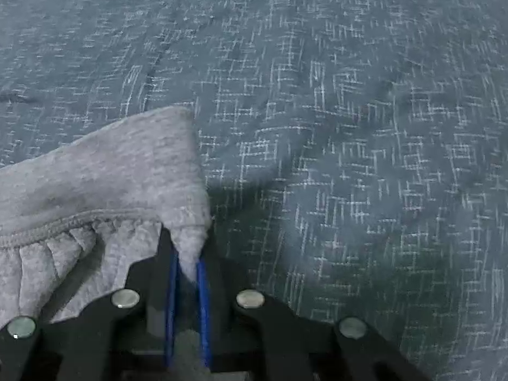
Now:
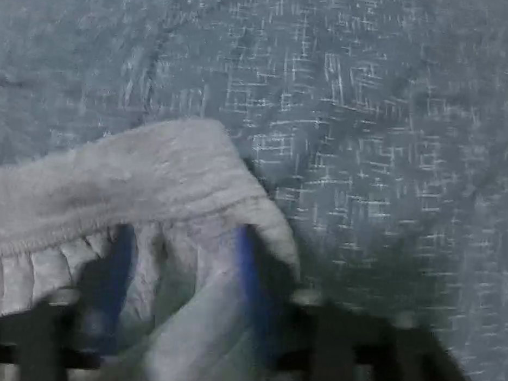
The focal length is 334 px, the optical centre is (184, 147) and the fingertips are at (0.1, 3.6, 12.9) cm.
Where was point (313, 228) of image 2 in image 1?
[296, 227]
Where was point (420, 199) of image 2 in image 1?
[403, 198]
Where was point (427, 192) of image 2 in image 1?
[410, 192]
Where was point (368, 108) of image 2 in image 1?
[350, 112]
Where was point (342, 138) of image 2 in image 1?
[325, 142]
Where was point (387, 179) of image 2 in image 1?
[369, 180]
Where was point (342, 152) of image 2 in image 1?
[325, 156]
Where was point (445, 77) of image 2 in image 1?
[431, 78]
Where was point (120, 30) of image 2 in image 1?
[121, 48]
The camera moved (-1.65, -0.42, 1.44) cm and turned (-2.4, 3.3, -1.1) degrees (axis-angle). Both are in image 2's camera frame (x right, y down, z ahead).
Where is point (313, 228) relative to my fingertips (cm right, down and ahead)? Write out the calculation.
Same point in image 1: (296, 227)
Lens distortion: too large to triangulate
Depth ≈ 14.8 cm
Right of the camera ≈ 6.2 cm
Down from the camera ≈ 3.8 cm
From the fingertips = (right, down, depth) - fingertips = (6.2, 3.8, 14.8) - (0.1, 3.6, 12.9) = (6.1, 0.2, 1.9) cm
Between the fingers? no
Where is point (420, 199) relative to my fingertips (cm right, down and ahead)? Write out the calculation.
Same point in image 1: (403, 198)
Lens distortion: too large to triangulate
Depth ≈ 13.7 cm
Right of the camera ≈ 12.0 cm
Down from the camera ≈ 2.6 cm
From the fingertips = (right, down, depth) - fingertips = (12.0, 2.6, 13.7) - (0.1, 3.6, 12.9) = (11.9, -1.0, 0.8) cm
Between the fingers? no
